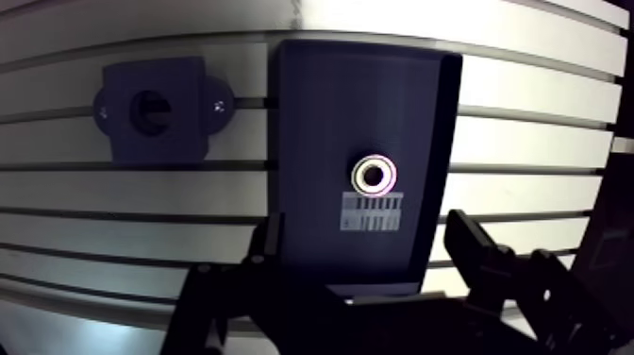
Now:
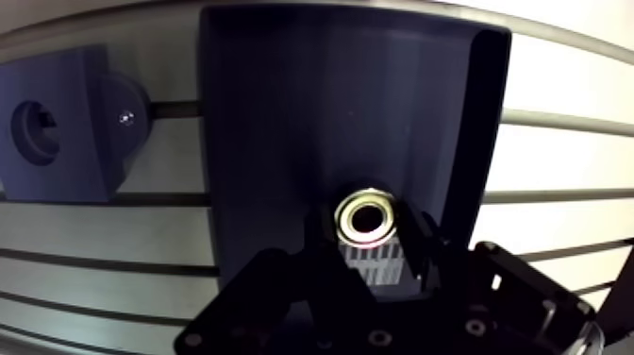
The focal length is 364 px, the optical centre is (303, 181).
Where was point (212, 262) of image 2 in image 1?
[266, 213]
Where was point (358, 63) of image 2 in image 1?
[369, 77]
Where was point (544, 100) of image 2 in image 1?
[495, 100]
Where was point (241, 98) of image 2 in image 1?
[297, 97]
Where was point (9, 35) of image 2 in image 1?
[120, 43]
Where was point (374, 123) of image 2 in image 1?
[378, 114]
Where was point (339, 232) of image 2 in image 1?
[354, 185]
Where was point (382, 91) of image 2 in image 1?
[384, 94]
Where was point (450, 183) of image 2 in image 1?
[429, 155]
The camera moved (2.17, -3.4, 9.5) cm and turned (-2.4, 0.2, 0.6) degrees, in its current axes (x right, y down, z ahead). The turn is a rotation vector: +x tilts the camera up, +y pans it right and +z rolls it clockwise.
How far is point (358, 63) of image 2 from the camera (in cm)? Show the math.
Same point in image 1: (369, 77)
Lens distortion: small
Corrected for the turn = (369, 77) rotated by (2.4, -0.2, -0.6) degrees = (367, 60)
Shift in x = 367 − 358 = 9 px, too small to triangulate
Estimated depth ≈ 15.4 cm
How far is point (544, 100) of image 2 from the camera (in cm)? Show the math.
Same point in image 1: (495, 100)
Lens distortion: too large to triangulate
Estimated depth ≈ 16.7 cm
